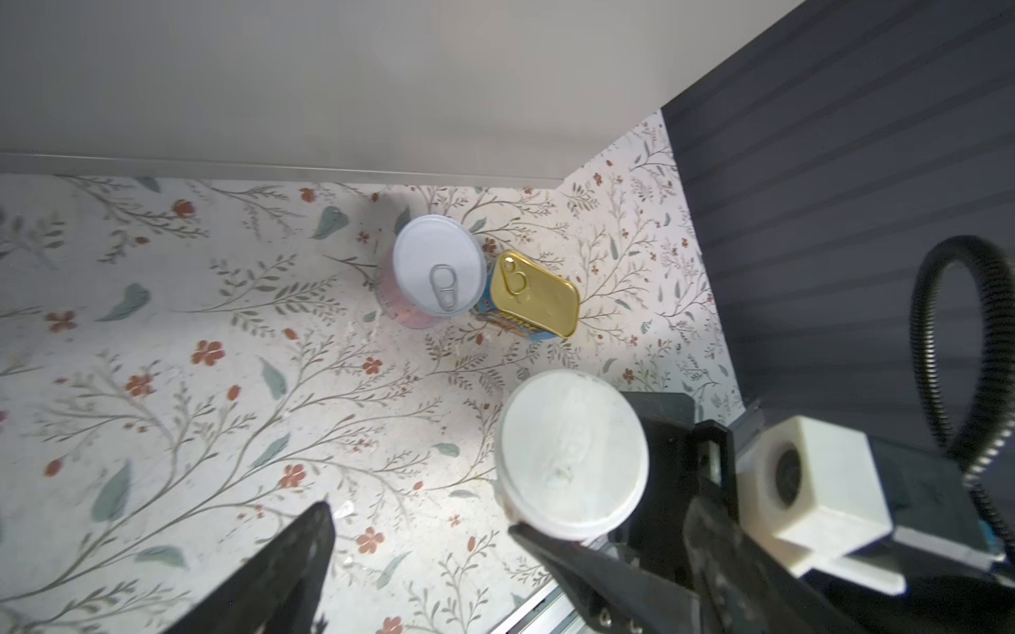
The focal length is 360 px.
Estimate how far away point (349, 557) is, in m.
0.260
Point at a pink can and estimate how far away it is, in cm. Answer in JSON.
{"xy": [439, 266], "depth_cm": 27.0}
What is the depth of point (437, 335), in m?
0.325
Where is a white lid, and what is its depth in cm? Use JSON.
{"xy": [571, 453], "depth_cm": 14.9}
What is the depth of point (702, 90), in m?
0.612
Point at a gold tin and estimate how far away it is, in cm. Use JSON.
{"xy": [535, 296], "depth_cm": 33.3}
